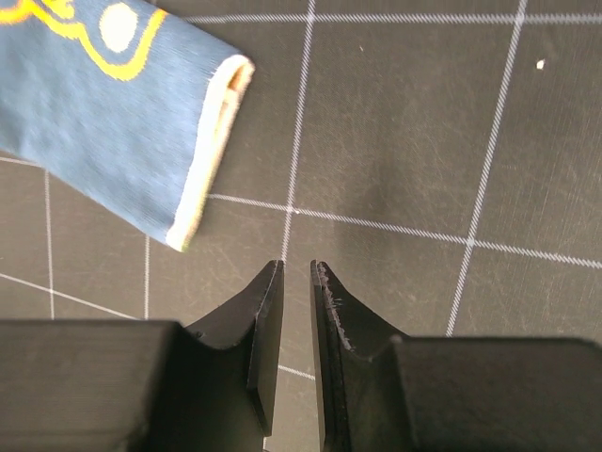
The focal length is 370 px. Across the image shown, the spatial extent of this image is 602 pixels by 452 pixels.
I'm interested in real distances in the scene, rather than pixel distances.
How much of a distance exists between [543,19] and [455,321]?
155 millimetres

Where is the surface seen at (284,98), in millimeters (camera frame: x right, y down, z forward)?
(-11, -75, 216)

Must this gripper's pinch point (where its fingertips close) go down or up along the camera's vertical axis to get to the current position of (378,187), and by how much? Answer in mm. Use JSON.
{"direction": "up", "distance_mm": 39}

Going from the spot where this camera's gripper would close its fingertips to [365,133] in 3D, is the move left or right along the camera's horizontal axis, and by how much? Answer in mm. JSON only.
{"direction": "right", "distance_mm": 38}

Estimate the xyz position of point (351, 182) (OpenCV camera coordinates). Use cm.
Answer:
(2.8, -2.5, 21.1)

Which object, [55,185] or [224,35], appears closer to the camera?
[224,35]

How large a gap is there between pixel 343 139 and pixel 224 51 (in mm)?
87

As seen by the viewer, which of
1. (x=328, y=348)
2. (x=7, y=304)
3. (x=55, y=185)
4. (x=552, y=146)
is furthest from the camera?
(x=7, y=304)

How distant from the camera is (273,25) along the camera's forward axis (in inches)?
8.31

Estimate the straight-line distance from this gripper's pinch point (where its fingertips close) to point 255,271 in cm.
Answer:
9.9

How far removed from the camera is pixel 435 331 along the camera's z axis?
0.209 m

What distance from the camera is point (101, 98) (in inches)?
9.78

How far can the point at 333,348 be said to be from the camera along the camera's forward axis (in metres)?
0.062

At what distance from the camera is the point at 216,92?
0.697 ft

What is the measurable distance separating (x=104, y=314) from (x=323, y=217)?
8.13 inches

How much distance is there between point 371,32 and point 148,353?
20.3 centimetres

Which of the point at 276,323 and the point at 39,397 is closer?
the point at 39,397

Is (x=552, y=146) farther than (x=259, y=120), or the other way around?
(x=259, y=120)

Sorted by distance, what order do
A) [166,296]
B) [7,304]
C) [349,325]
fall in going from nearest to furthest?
[349,325] → [166,296] → [7,304]

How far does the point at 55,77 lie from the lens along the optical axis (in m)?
0.261

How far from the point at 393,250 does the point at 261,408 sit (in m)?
0.150

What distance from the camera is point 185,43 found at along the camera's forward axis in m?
0.217

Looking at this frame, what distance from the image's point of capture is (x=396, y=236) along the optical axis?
8.17 inches

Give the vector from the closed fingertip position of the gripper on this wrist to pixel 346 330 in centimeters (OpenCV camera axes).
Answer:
(1.2, 0.4, -7.1)

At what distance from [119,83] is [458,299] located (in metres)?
0.248

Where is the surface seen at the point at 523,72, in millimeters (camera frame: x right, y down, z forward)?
(105, -73, 173)

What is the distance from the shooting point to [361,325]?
0.083m
